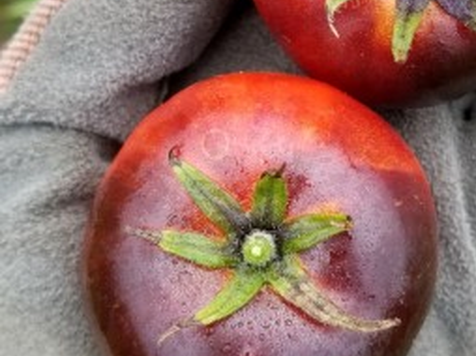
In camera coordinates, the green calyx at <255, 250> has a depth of 248 mm.
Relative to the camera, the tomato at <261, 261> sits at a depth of 249 mm.
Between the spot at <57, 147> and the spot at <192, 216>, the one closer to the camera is the spot at <192, 216>.
